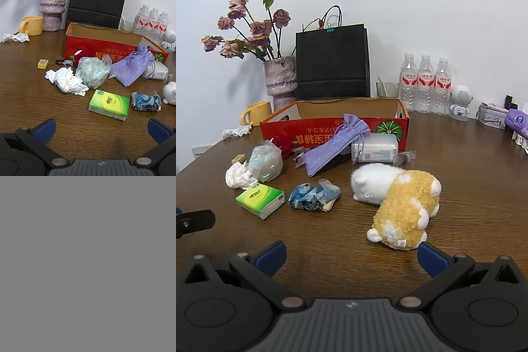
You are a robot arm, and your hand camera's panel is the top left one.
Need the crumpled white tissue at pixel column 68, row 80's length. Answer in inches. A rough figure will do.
Approx. 3 in.

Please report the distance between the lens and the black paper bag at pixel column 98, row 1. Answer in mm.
Approx. 596 mm.

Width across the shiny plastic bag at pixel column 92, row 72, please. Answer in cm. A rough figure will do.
Approx. 7 cm.

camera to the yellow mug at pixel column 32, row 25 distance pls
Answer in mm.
Approx. 531 mm.

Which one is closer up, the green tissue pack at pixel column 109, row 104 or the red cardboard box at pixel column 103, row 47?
The green tissue pack.

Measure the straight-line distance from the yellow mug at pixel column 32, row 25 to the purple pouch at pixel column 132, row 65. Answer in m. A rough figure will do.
Approx. 0.45 m.

